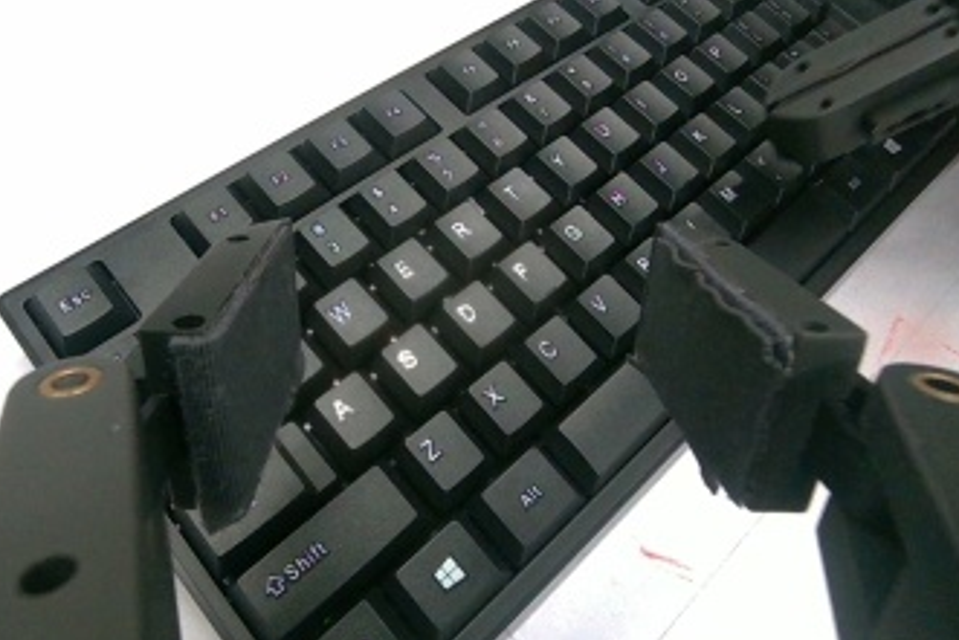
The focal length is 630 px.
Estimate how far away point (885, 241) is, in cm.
20.3
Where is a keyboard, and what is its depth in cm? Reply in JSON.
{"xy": [476, 189], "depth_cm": 17.1}
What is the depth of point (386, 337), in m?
0.15
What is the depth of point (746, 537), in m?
0.15
